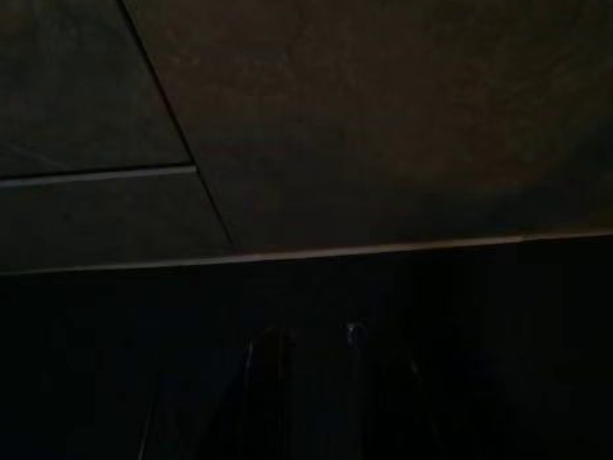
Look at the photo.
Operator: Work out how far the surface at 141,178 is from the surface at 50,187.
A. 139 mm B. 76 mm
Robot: B
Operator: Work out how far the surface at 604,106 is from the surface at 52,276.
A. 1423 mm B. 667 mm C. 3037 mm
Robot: B
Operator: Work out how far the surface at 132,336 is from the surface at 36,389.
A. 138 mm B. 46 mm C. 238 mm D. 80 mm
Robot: A
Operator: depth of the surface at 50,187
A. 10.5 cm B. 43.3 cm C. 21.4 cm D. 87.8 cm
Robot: B
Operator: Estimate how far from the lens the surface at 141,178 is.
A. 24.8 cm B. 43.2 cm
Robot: B
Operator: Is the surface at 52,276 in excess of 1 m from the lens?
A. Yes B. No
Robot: B
